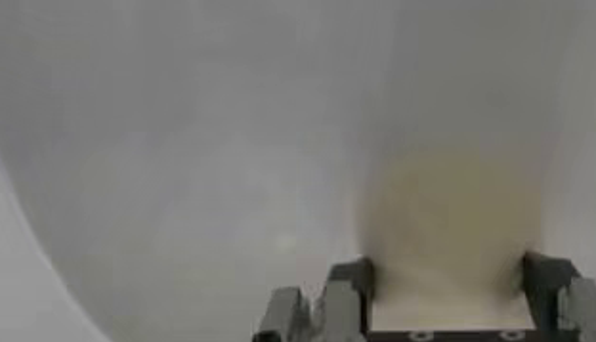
(1) pixel <144, 62> further than 500 millimetres from cam
Solution: no
(2) dist pixel <241, 31> to pixel <352, 123>? Measure in millimetres.
Solution: about 51 millimetres
(3) is the camera less than 550 millimetres away from pixel <346, 127>
Solution: yes
(4) So how far away from us is pixel <352, 123> in this picture? Measure in millimetres.
Solution: about 234 millimetres
(5) Estimate the camera's range to pixel <186, 18>. Measure in millimetres.
Solution: about 219 millimetres
(6) how far between pixel <144, 62> and pixel <383, 56>
Measure in millimetres.
Solution: about 81 millimetres
(7) Pixel <383, 56> is how far from the camera? Measure in millimetres.
Solution: about 228 millimetres
